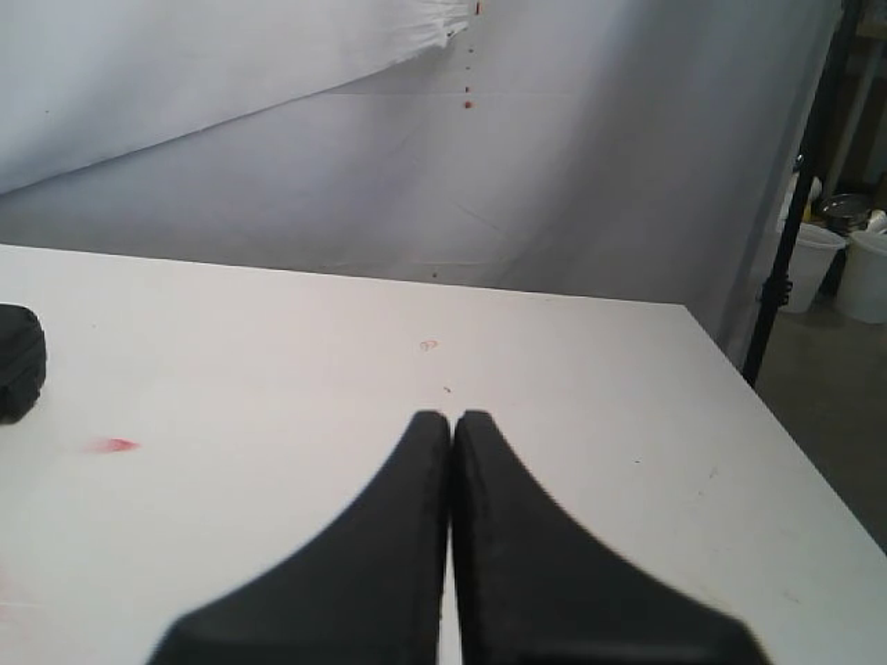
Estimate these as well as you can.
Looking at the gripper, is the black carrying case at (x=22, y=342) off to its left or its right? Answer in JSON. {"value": "left"}
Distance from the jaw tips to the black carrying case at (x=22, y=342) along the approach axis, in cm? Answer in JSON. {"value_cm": 30.0}
